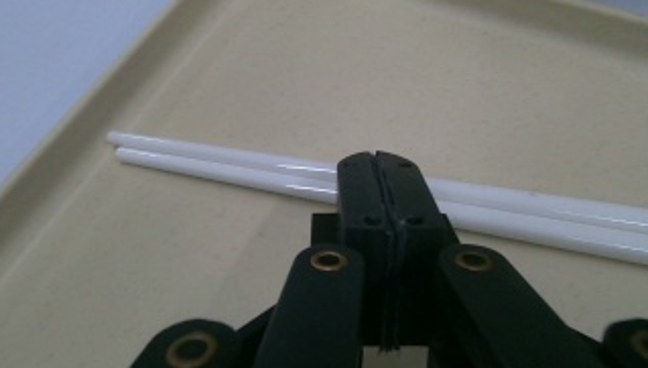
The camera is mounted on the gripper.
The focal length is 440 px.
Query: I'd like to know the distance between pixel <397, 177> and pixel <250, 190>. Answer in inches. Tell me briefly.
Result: roughly 1.9 inches
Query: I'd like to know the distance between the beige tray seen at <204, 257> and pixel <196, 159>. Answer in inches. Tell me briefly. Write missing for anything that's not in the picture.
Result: 1.1 inches or so.
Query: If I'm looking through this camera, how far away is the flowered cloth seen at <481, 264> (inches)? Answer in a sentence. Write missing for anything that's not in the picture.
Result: missing
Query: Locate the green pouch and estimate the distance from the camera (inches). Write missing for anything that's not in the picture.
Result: missing
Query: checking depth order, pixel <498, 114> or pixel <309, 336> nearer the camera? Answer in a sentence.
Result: Pixel <309, 336> is closest.
